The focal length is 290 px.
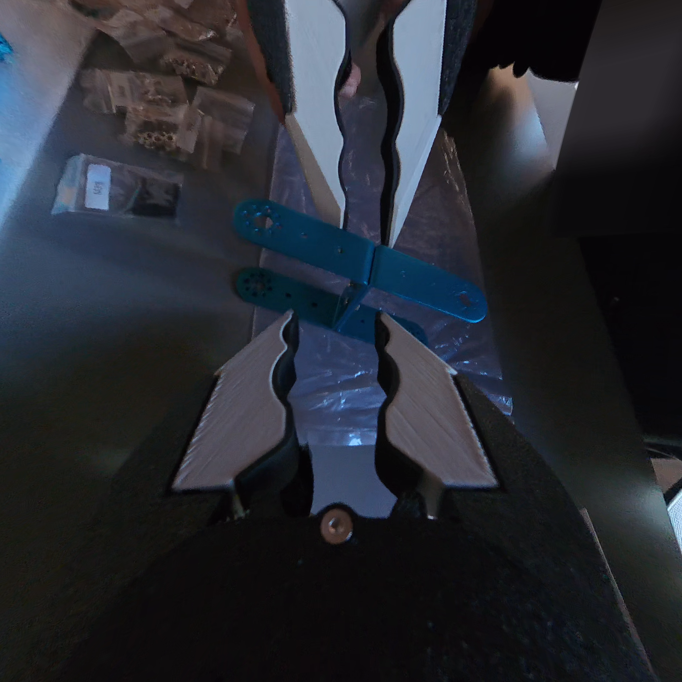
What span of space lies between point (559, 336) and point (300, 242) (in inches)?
9.40

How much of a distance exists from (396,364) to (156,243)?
0.508 ft

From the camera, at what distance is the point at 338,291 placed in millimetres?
191

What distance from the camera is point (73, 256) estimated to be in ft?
0.485

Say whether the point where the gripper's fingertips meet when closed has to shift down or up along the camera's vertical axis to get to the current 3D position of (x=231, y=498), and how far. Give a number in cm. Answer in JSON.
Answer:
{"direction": "down", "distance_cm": 4.9}

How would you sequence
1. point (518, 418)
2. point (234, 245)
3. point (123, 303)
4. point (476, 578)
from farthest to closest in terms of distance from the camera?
point (518, 418)
point (234, 245)
point (123, 303)
point (476, 578)

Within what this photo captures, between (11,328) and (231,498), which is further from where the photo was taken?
(11,328)

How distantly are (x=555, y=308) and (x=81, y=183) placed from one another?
35.5 cm

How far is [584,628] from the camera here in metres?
0.043

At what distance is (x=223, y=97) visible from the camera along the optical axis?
21.9 cm

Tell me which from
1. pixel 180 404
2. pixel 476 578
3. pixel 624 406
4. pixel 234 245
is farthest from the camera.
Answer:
pixel 624 406

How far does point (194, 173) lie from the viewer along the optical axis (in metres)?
0.188

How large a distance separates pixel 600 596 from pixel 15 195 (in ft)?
0.863

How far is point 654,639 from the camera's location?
0.561ft

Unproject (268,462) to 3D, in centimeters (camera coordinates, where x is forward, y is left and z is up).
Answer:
(6.7, 1.7, -2.8)

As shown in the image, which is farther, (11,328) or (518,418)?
(518,418)

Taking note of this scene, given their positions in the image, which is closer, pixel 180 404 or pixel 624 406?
pixel 180 404

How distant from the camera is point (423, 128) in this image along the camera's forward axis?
136 millimetres

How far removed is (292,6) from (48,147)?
0.524 ft

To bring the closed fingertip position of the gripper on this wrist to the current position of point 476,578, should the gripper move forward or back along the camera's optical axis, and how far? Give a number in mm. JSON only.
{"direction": "back", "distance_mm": 107}

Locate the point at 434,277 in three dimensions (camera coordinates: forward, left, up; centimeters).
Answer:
(14.0, -4.6, 3.1)

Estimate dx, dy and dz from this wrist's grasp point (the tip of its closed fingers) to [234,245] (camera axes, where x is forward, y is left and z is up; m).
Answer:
(0.026, 0.067, 0.045)

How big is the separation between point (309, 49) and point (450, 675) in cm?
18.0

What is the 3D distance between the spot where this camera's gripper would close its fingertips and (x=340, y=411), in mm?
55

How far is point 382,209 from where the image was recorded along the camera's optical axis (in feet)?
0.513

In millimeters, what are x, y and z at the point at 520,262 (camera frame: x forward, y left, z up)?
(263, -166, 72)

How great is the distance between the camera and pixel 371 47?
0.315m
